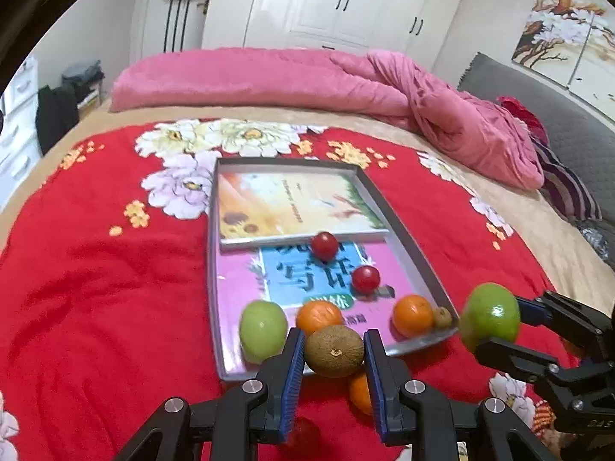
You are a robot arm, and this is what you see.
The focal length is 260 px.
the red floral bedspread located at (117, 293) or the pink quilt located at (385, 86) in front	The red floral bedspread.
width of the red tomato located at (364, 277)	29 mm.
